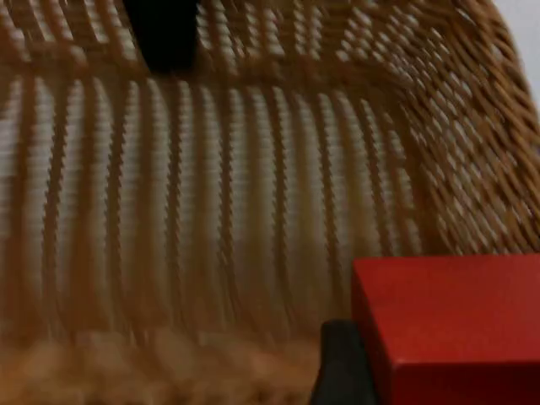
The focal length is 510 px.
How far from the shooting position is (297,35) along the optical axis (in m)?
0.25

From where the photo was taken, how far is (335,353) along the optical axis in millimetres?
96

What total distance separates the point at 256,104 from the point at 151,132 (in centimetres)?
5.3

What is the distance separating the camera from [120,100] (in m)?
0.25

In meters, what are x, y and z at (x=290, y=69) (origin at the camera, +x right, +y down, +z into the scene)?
(0.011, -0.073, 0.255)

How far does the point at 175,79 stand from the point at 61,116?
0.06 meters

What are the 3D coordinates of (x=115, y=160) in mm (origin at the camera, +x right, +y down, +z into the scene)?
(-68, -25, 229)

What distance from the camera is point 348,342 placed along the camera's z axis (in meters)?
0.10

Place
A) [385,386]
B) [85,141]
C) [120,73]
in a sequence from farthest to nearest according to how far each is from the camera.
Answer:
1. [120,73]
2. [85,141]
3. [385,386]

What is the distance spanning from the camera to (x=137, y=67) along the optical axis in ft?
0.83

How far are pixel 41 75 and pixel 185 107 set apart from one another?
0.07 metres

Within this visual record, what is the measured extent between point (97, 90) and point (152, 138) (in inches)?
1.49

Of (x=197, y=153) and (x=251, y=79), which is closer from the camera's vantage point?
(x=197, y=153)

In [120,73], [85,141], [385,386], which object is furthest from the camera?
[120,73]

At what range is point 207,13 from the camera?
0.24 meters

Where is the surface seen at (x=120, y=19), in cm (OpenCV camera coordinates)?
(-6.8, -9.1, 23.8)

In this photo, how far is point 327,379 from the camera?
86 mm

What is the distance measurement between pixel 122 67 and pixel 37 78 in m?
0.04

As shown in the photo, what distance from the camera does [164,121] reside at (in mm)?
244

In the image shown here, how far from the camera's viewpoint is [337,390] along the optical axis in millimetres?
82

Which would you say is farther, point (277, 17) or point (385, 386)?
point (277, 17)
